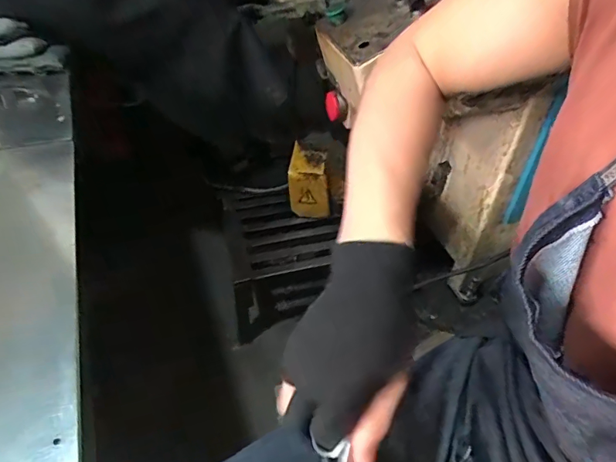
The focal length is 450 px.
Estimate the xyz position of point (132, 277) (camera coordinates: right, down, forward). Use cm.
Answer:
(-42.9, 11.5, 112.1)

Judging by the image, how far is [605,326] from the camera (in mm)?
259

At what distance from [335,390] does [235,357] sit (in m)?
1.046

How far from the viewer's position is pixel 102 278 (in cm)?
109.5

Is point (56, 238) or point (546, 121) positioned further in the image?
point (546, 121)

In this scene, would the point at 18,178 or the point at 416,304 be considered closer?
the point at 416,304

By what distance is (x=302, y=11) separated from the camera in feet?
3.498

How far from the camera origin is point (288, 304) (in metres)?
1.275

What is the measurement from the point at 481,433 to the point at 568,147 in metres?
0.260

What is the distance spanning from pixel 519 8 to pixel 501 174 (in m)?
0.812

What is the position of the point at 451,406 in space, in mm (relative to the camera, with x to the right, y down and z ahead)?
(133, 162, 406)

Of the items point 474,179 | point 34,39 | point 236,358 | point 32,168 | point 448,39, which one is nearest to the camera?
point 448,39

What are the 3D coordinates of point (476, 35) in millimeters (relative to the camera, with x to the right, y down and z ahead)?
(126, -146, 330)

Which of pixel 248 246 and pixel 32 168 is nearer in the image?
pixel 32 168

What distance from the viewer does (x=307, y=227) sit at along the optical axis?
1.237 m

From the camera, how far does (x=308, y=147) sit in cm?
127.5

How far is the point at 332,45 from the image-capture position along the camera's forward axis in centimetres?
78.3

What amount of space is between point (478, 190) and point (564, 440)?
0.940 metres

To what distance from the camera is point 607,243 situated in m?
0.244

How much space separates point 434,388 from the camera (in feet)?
1.382

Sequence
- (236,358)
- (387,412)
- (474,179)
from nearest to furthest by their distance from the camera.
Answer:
(387,412)
(474,179)
(236,358)

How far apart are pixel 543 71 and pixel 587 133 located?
0.096 meters

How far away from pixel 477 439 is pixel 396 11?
2.434 feet
